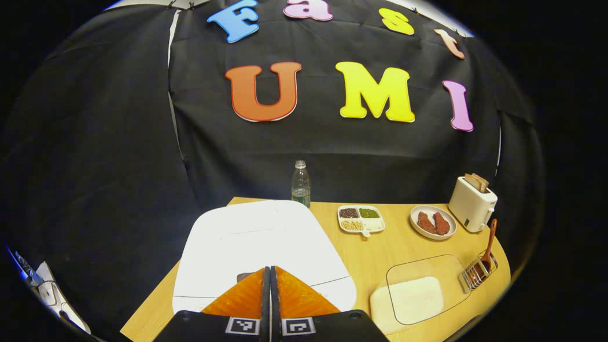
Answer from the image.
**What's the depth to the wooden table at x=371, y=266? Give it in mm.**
About 369 mm.

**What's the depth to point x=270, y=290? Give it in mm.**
About 99 mm.

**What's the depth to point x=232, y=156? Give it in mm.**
About 728 mm.

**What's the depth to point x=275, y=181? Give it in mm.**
About 771 mm.

